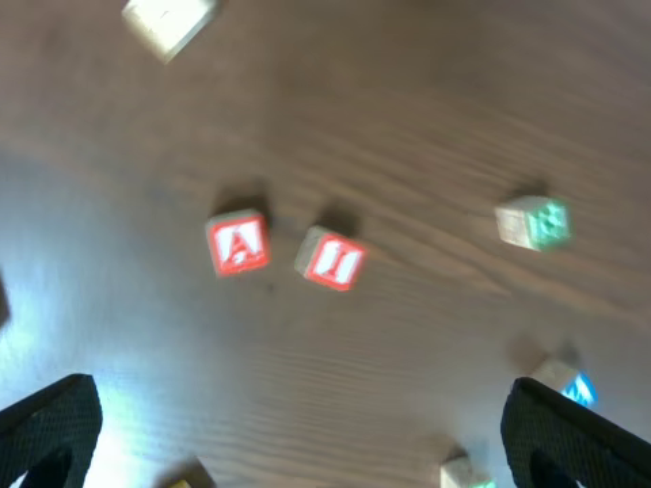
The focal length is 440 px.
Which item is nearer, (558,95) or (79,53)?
(79,53)

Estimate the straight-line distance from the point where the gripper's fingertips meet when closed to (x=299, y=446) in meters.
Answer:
0.26

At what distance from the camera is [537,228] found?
317 millimetres

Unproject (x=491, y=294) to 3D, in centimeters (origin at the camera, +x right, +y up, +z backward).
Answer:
(13.0, -4.0, -35.4)

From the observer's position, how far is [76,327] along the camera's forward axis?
0.26 m

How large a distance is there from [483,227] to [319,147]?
0.14 meters

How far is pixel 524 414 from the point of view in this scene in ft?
0.29

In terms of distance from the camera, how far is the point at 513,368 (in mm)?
374

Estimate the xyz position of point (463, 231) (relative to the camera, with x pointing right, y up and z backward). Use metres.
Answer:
(0.102, 0.010, -0.335)

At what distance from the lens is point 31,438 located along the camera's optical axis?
71 mm

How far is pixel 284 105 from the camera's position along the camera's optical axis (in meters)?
0.28

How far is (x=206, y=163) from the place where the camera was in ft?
0.88

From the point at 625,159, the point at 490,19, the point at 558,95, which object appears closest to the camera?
the point at 490,19

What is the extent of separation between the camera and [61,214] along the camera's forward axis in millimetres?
249

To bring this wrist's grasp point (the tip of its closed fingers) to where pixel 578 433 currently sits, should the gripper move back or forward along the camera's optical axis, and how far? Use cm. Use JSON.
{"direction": "back", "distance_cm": 2.1}

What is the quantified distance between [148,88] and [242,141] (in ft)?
0.20

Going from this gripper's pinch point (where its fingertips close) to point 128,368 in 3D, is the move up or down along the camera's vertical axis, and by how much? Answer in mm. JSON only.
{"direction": "down", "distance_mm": 47}

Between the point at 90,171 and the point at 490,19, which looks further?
the point at 490,19

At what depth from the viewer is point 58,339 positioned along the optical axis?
0.856 feet

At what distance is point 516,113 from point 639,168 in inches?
5.17

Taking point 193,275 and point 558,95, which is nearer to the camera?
point 193,275

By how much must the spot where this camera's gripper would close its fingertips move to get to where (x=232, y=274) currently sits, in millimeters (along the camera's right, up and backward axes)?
(-54, 14, -192)

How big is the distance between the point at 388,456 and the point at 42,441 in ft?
1.07

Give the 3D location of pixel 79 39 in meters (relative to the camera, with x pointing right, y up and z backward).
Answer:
(-0.137, 0.114, -0.236)

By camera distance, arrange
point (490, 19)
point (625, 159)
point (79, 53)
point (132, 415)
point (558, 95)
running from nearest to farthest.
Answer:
point (79, 53) → point (132, 415) → point (490, 19) → point (558, 95) → point (625, 159)

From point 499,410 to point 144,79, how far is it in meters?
0.37

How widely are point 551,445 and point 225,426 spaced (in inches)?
10.50
